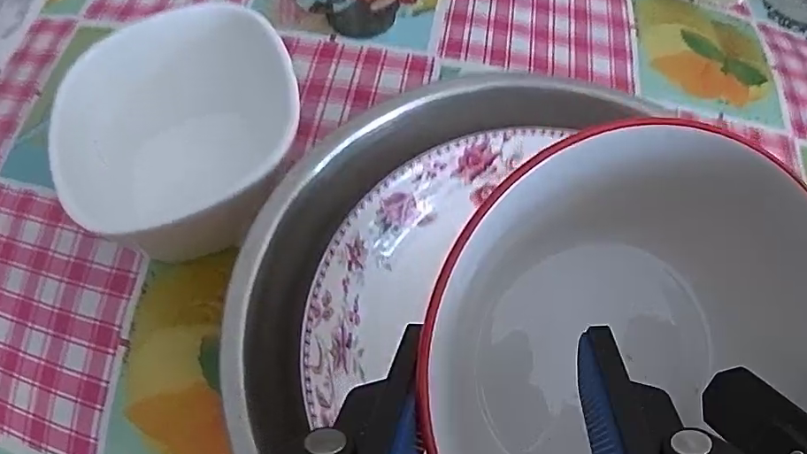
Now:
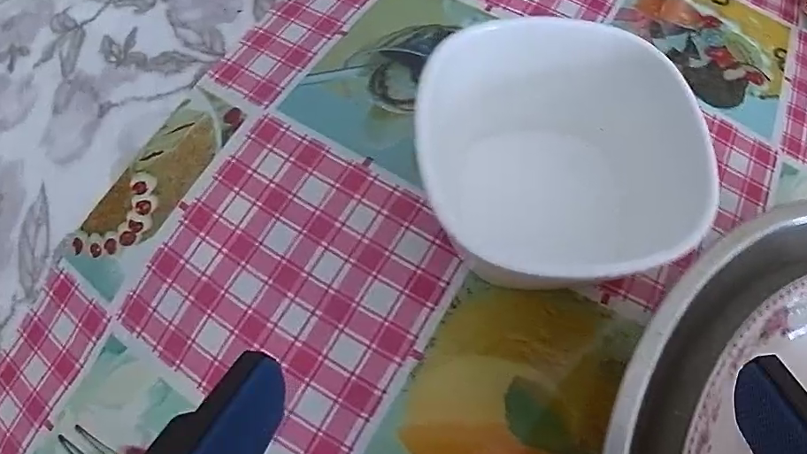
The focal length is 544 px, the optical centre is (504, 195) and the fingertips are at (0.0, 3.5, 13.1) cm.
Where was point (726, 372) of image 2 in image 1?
[344, 270]
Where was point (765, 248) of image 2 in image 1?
[369, 144]
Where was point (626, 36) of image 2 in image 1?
[223, 7]
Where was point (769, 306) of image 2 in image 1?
[372, 197]
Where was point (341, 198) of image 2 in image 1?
[49, 231]
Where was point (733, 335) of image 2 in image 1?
[334, 234]
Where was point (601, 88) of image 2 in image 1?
[213, 62]
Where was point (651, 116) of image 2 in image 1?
[245, 70]
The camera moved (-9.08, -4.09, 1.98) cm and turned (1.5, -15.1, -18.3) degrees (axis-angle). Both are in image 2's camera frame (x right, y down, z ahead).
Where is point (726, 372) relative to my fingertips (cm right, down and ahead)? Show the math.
Same point in image 1: (344, 270)
Lens distortion: too large to triangulate
Depth by eye ~ 17.2 cm
Right of the camera ~ 7.8 cm
Down from the camera ~ 6.2 cm
Offset = (right, down, depth) - fingertips = (7.8, 6.2, 17.2) - (0.0, 3.5, 13.1) = (7.8, 2.7, 4.1) cm
Is that point where the fingertips would close? no
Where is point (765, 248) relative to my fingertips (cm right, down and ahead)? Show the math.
Same point in image 1: (369, 144)
Lens distortion: too large to triangulate
Depth by eye ~ 19.0 cm
Right of the camera ~ 10.0 cm
Down from the camera ~ 2.0 cm
Offset = (right, down, depth) - fingertips = (10.0, 2.0, 19.0) - (0.0, 3.5, 13.1) = (10.0, -1.5, 5.9) cm
Is that point where the fingertips would close? no
